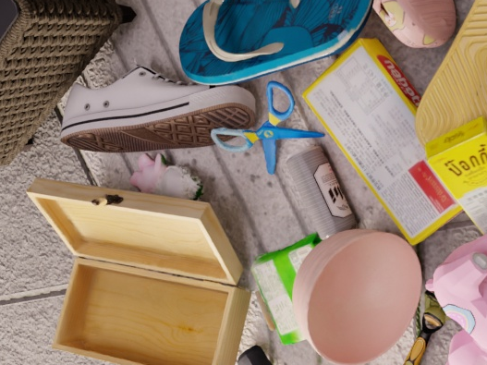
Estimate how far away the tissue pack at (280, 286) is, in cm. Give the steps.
Edges: (307, 235), (289, 344)
Physical size across the line of sight ~ 12.8 cm
Size in pixels = sqrt((307 - 289)**2 + (344 - 235)**2) = 110 px
Focal length ~ 850 px
Depth = focal length * physical size / size in pixels = 850 * 12.8 / 110 = 98.9 cm
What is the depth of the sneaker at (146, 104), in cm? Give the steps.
Edges: (63, 109), (256, 109)
Physical size across the line of sight ~ 22.2 cm
Size in pixels = 256 - 63 = 193 px
Depth = focal length * physical size / size in pixels = 850 * 22.2 / 193 = 97.8 cm
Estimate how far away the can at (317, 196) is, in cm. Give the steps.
Edges: (300, 150), (338, 232)
Physical size across the line of sight ~ 9.9 cm
Size in pixels = sqrt((338 - 300)**2 + (232 - 150)**2) = 90 px
Depth = focal length * physical size / size in pixels = 850 * 9.9 / 90 = 93.5 cm
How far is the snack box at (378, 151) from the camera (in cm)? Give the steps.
Edges: (333, 61), (452, 218)
Physical size across the line of sight ~ 20.4 cm
Size in pixels = sqrt((452 - 333)**2 + (218 - 61)**2) = 197 px
Depth = focal length * physical size / size in pixels = 850 * 20.4 / 197 = 88.0 cm
